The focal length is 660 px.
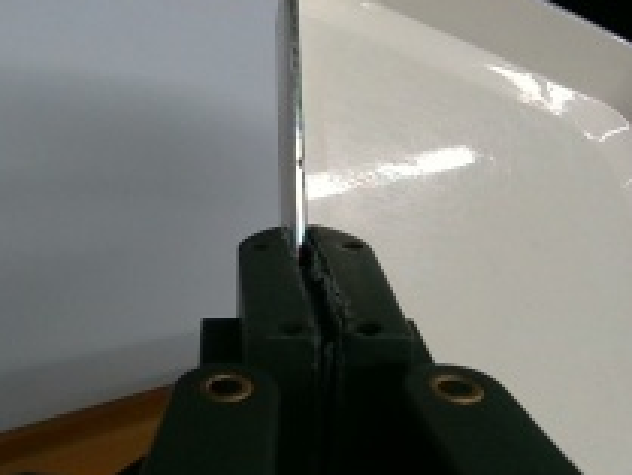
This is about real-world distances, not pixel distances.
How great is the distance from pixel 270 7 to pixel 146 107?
156 millimetres

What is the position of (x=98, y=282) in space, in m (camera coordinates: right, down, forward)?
(-0.082, 0.017, 0.240)

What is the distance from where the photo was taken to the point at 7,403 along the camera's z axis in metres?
0.195

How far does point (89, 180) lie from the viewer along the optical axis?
0.259 m

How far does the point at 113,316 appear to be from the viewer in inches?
9.36

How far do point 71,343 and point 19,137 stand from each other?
3.38 inches

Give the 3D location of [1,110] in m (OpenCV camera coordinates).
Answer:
(-0.124, -0.050, 0.246)

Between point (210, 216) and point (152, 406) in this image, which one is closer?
point (152, 406)

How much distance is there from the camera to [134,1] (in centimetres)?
33.2

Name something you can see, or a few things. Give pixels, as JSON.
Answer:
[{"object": "dish", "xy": [521, 255]}]

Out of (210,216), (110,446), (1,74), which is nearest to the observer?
(110,446)

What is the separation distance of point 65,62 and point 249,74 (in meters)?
0.119

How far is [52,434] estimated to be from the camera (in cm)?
18.8

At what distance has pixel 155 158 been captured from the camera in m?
0.291

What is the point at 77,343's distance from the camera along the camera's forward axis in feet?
0.729

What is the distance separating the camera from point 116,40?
31.0 centimetres

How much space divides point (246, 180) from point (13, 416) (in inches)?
6.58
